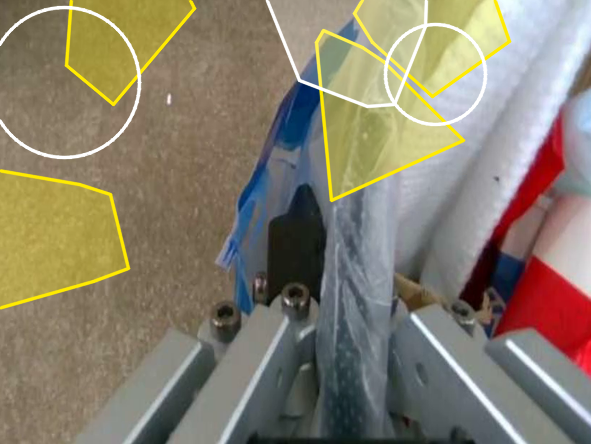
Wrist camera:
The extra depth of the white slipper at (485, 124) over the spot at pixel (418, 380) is 1.1in.
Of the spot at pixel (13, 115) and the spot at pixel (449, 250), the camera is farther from the spot at pixel (13, 115).
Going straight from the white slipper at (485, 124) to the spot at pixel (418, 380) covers 2.7in.
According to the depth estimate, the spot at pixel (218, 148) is 16.5in from the camera.
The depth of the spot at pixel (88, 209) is 14.3in.
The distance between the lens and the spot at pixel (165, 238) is 14.8in.
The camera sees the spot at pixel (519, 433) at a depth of 2.5in.
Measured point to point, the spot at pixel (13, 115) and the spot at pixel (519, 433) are 19.0in apart.
